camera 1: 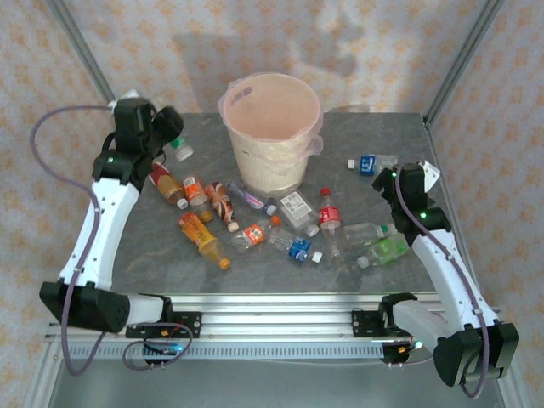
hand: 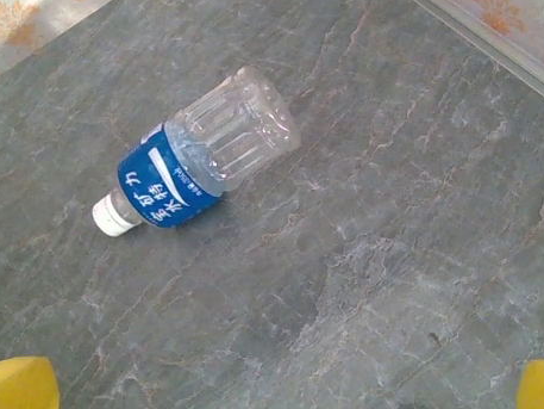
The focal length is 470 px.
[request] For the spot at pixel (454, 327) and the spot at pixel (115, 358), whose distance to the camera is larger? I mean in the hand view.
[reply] spot at pixel (115, 358)
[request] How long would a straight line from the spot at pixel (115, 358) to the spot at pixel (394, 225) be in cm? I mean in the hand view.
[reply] 21.4
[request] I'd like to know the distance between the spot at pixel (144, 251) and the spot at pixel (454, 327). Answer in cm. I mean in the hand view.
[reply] 22.5
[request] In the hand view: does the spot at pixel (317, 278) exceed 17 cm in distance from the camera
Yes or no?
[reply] Yes
